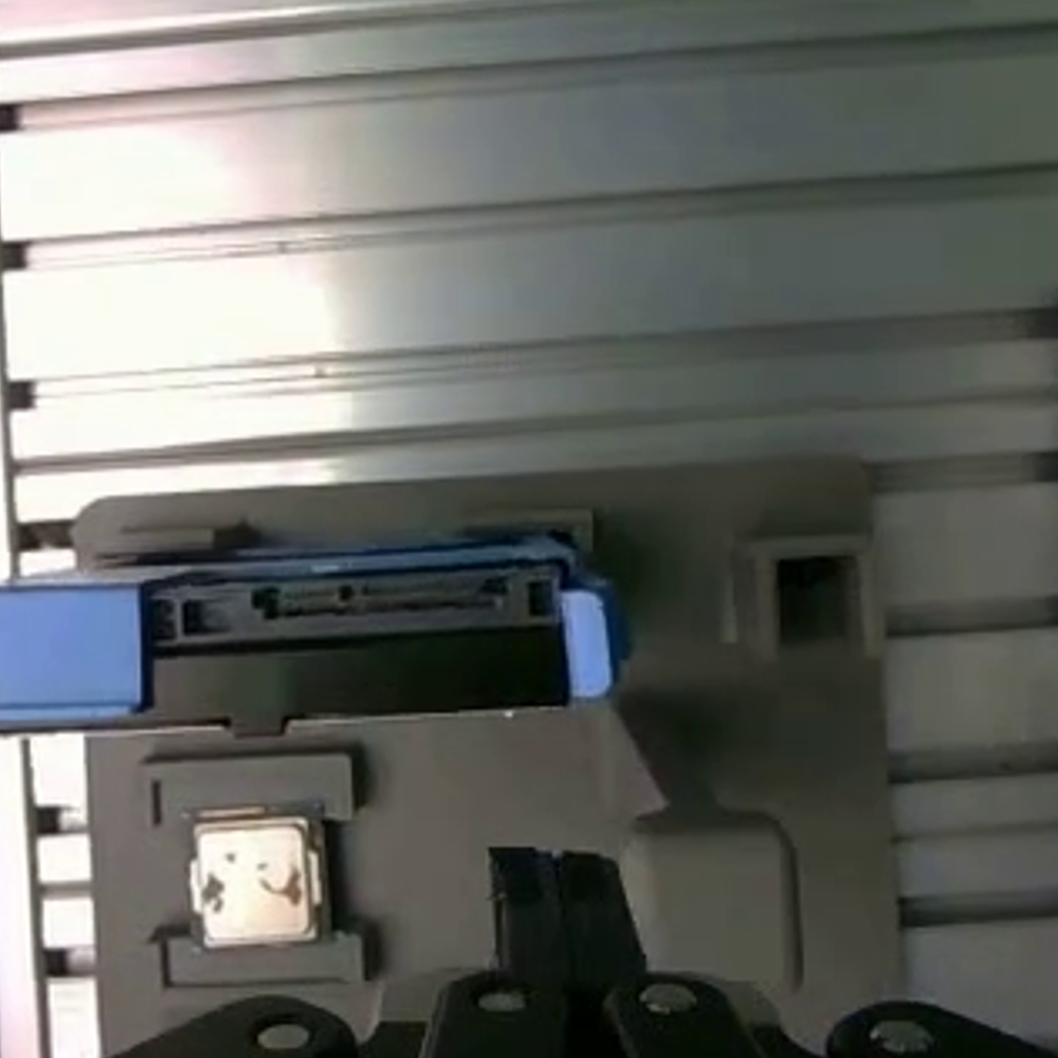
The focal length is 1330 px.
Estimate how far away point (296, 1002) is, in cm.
11.1
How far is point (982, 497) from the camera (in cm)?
36.5
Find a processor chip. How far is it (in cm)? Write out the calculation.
Pixel: (252, 862)
Endpoints: (192, 882), (319, 882)
Size in pixels = 319 - 192 = 127 px
Real size ≈ 3.4 cm
Depth = focal length * real size / size in pixels = 1330 * 3.4 / 127 = 35.6 cm
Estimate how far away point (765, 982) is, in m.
0.219
